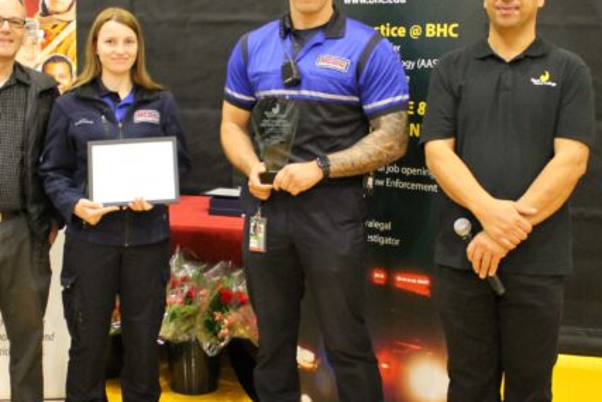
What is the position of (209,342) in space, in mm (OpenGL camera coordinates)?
(-414, -638, -4031)

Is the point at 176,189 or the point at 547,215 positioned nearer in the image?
the point at 547,215

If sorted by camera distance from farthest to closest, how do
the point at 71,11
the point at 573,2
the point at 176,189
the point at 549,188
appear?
the point at 573,2
the point at 71,11
the point at 176,189
the point at 549,188

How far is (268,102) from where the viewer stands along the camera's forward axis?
2.97m

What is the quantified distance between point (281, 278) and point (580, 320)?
2.37 meters

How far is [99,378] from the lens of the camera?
3285 millimetres

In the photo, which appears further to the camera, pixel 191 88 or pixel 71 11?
pixel 191 88

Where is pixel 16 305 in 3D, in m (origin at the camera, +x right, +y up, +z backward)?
(-1.06, -0.39, -3.30)

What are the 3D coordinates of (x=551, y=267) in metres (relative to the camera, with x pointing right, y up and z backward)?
(0.74, -0.20, -2.68)

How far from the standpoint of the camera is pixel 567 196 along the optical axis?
2.65 metres

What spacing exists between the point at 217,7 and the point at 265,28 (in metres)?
2.05

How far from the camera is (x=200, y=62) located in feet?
16.7

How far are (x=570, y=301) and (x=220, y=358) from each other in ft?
6.29

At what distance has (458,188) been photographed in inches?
106

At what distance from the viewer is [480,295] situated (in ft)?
9.07

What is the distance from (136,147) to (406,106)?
931mm

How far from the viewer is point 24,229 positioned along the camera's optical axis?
3254 mm

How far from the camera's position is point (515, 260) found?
106 inches

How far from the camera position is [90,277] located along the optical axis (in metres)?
3.12

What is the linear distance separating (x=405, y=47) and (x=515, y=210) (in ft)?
2.93

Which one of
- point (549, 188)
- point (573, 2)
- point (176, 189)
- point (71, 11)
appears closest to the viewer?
point (549, 188)

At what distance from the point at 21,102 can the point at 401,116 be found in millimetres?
1372

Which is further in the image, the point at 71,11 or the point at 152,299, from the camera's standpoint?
the point at 71,11
